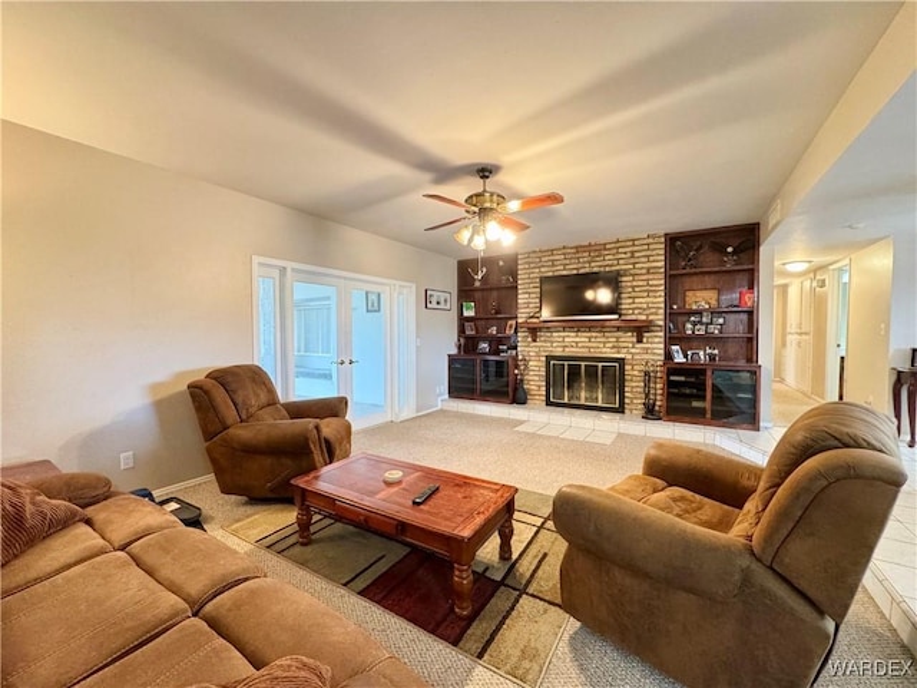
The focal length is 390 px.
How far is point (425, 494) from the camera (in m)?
1.936
